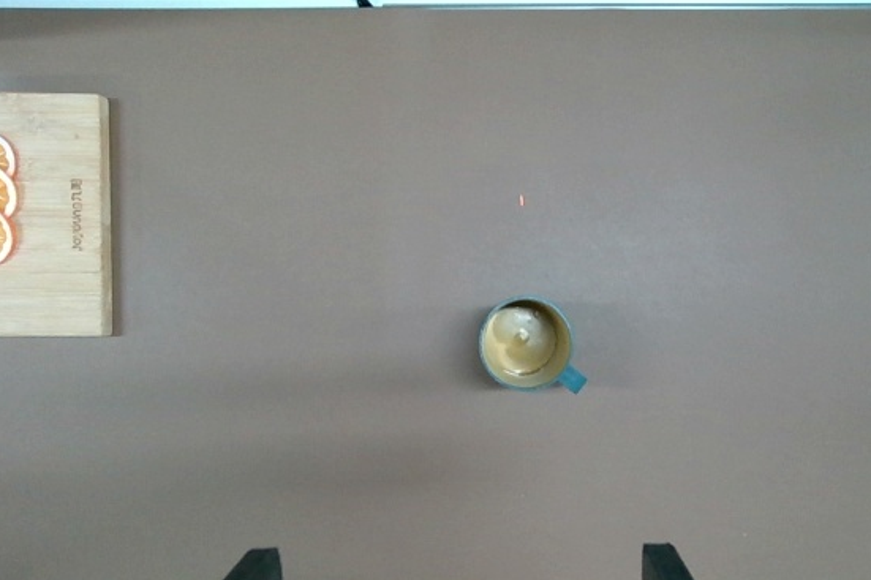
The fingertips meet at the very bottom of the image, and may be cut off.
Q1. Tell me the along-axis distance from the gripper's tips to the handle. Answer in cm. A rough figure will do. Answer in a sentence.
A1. The handle is 43 centimeters ahead.

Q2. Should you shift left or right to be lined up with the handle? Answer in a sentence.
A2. The answer is right.

